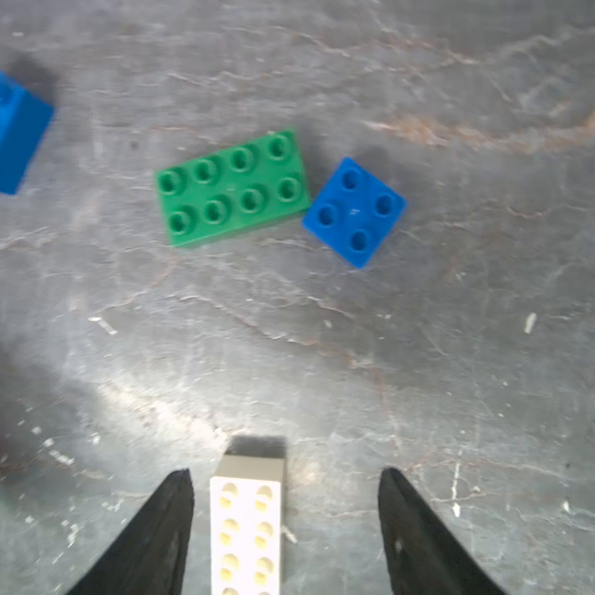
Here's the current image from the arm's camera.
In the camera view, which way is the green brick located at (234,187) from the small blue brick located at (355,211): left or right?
left
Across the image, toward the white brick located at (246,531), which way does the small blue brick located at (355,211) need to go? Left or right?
left
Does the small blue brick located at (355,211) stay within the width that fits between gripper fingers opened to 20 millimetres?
No.
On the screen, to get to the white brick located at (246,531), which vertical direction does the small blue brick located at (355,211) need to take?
down
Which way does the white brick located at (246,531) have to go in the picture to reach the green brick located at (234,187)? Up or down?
up
